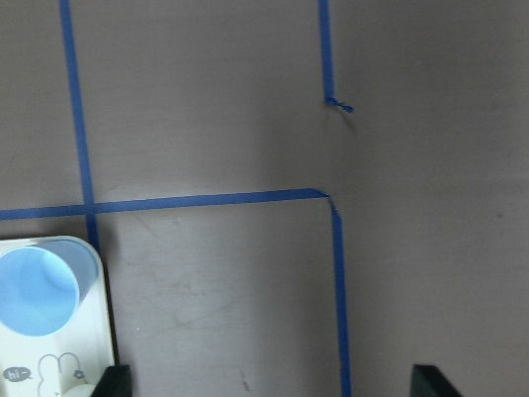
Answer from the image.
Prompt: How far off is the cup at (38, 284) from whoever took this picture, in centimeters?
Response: approximately 44.0 centimeters

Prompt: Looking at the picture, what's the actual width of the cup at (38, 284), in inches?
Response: approximately 3.3 inches

